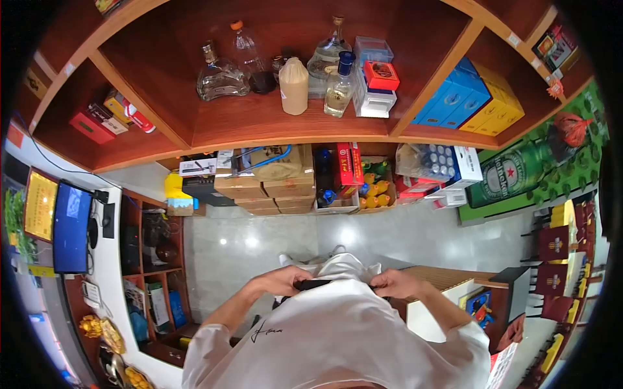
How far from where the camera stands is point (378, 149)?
1.102 m

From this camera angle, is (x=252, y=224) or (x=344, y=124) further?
(x=252, y=224)

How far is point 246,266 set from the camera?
142.4cm

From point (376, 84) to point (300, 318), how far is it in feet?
1.815

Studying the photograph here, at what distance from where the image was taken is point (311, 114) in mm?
590

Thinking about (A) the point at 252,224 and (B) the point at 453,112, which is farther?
(A) the point at 252,224

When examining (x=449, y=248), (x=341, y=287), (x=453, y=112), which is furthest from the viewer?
(x=449, y=248)

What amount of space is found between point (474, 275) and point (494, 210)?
0.763 m

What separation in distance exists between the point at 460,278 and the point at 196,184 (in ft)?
5.346

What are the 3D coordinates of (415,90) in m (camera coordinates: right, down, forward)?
(0.258, -0.248, 0.394)

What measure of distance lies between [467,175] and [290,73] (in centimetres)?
115.7

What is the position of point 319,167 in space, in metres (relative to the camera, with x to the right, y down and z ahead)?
(0.063, -0.161, 1.310)

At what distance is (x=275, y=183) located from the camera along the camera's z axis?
852mm

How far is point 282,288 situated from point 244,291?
83mm

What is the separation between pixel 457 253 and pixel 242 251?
2.082 meters

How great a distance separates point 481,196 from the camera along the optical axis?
123.4 centimetres

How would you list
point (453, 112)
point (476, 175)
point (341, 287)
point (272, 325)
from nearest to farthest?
point (272, 325)
point (341, 287)
point (453, 112)
point (476, 175)

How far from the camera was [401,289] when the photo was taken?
14.63 inches

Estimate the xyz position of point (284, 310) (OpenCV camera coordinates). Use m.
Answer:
(-0.046, 0.212, 0.314)

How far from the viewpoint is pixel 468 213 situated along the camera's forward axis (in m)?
1.357

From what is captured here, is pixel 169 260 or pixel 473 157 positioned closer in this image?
pixel 473 157

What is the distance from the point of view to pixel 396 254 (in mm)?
1666

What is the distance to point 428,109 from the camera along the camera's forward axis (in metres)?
0.495
